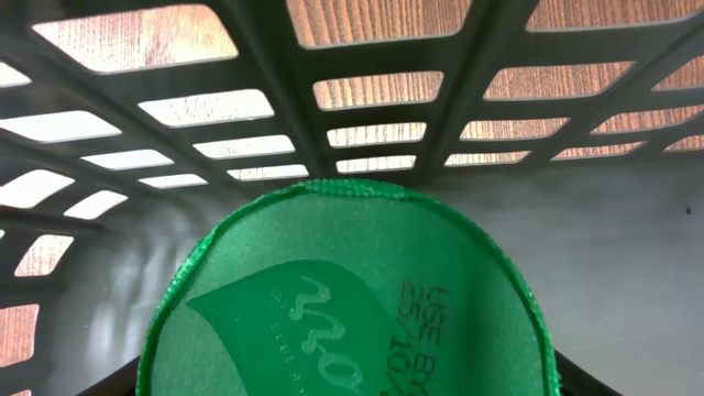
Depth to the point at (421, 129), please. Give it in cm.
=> 9.3 centimeters
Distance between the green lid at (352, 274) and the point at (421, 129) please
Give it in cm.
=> 5.1 centimeters
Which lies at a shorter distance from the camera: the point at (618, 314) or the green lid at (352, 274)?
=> the green lid at (352, 274)
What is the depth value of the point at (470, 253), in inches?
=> 2.3 inches
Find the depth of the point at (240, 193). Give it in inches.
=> 5.3 inches
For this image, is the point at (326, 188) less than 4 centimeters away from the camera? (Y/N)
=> N
